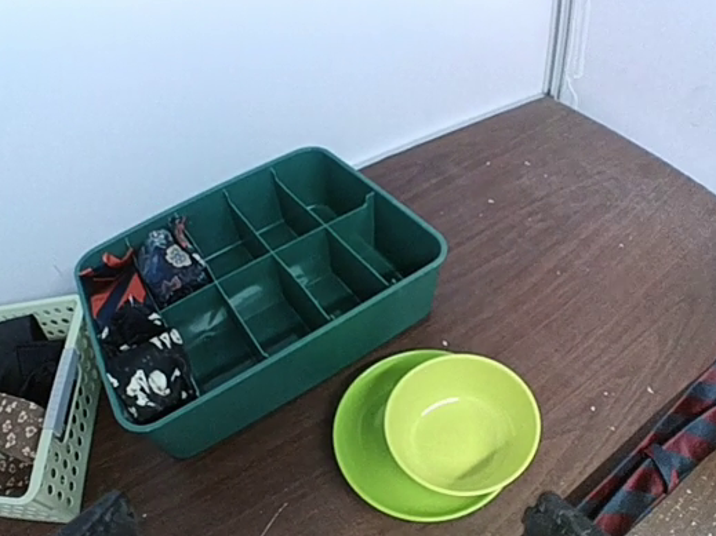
to get centred horizontally in the frame, the pale basket near (60, 471) needs to go right.
The gripper backs away from the lime plate near (358, 454) by moving to the left.
Compared with the jaws, the dark green compartment tray near (273, 379) is further to the left in the image.
To place the dark green compartment tray near (273, 379) at the lime bowl near (462, 423), the robot would have to move it horizontally to the right in the image.
